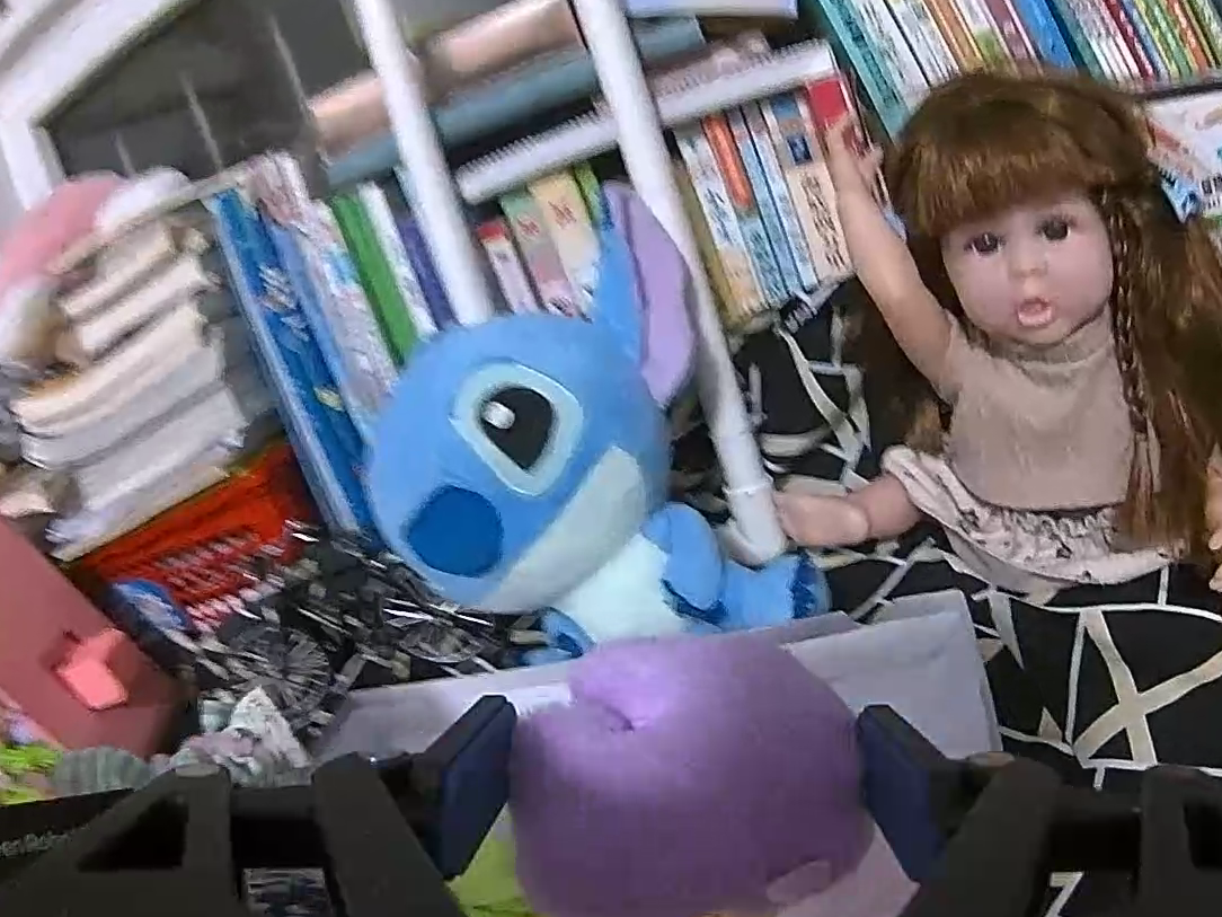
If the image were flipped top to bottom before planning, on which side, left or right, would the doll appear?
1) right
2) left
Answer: 1) right
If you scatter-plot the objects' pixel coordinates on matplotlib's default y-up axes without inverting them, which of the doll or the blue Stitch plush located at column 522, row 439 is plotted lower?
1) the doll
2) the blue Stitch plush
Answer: 1) the doll
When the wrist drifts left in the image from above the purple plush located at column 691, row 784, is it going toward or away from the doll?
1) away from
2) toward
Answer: 1) away from
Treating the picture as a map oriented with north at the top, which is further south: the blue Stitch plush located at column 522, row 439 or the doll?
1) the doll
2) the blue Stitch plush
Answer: 2) the blue Stitch plush
